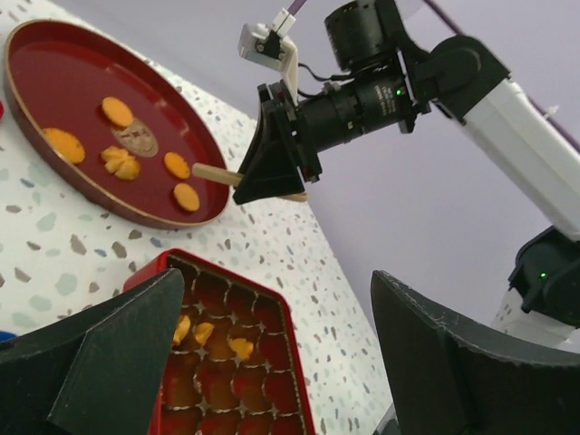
Measured in 3D, the distance from the spot at column 550, row 176 to the spot at column 418, row 334 is 33.0cm.
In this image, the depth of the spot at column 290, row 270 is roughly 62.3cm.
The spot at column 418, row 334 has a depth from the camera of 9.4cm.
The distance from the spot at column 394, row 70 to the spot at column 1, row 162 is 36.4cm.
Looking at the spot at column 433, row 356 and the spot at column 550, row 176, the one further back is the spot at column 550, row 176.
Seen from the camera, the spot at column 394, row 70 lies at a depth of 34.4cm.
Along the camera's viewing axis, the spot at column 1, row 162 is 29.7cm out.
The range from the camera to the spot at column 346, row 382 is 56.7cm.
